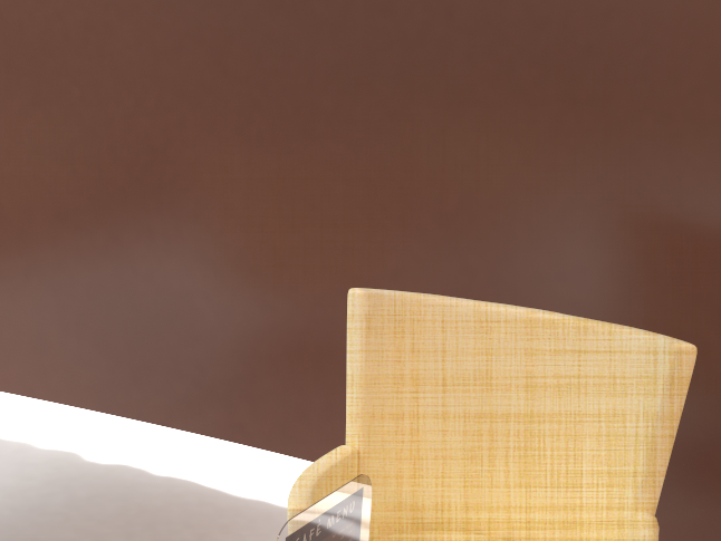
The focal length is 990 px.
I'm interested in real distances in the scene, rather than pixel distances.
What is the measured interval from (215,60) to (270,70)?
204 millimetres

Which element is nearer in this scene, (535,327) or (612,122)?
(535,327)

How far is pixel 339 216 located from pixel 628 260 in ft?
3.08

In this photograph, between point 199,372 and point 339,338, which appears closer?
point 339,338

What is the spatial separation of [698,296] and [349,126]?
117 centimetres

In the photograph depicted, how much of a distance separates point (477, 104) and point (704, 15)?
68 cm

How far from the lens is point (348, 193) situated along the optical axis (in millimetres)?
3168

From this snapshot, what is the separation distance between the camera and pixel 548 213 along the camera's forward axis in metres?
2.87

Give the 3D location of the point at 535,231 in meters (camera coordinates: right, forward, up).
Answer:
(0.51, 2.90, 0.11)

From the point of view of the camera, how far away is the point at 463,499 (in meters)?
2.24

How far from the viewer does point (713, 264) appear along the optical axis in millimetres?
2645

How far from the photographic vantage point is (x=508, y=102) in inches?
113

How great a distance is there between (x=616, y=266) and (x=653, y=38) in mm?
626

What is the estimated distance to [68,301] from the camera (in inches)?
146

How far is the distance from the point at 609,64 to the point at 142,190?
1661 millimetres

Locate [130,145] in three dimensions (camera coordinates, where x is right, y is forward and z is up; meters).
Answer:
(-0.80, 3.47, 0.43)

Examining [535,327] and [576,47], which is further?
[576,47]

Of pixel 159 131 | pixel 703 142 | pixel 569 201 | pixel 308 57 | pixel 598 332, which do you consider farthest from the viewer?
pixel 159 131

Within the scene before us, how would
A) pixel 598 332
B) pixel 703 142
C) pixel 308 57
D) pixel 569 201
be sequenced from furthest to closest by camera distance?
1. pixel 308 57
2. pixel 569 201
3. pixel 703 142
4. pixel 598 332

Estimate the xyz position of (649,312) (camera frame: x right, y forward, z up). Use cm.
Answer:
(81, 276, -12)

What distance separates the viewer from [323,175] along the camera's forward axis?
3.20 m

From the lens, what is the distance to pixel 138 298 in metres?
3.58

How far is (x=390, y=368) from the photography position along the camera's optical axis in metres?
2.16
